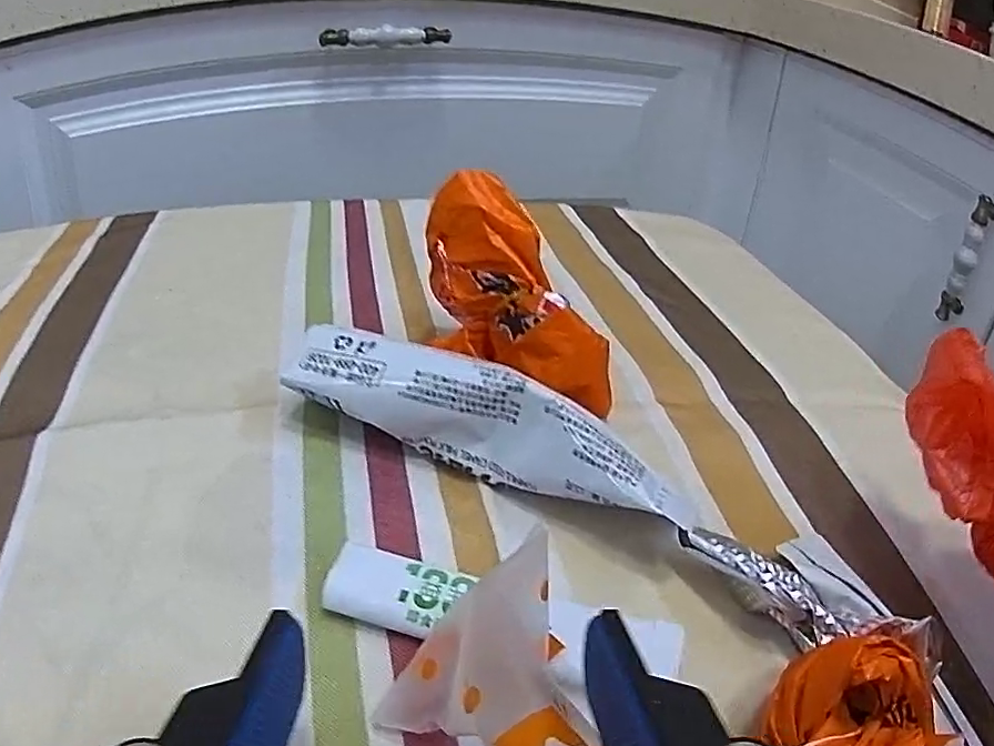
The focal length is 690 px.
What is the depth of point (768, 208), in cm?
67.5
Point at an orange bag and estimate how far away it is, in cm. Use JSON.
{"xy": [501, 274], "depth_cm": 22.4}
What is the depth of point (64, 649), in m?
0.153
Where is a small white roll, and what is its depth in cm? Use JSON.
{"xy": [399, 591], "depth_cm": 16.4}
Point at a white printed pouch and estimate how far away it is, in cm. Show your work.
Pixel: (477, 419)
Opposite edges: (474, 475), (519, 374)
Size in the image = sqrt((519 - 474)^2 + (475 - 374)^2) = 111 px
Physical size ≈ 3.4 cm
Depth = focal length * physical size / size in the image = 690 * 3.4 / 111 = 21.1 cm
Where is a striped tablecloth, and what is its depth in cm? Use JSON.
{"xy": [0, 464], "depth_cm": 20.2}
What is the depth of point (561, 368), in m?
0.213
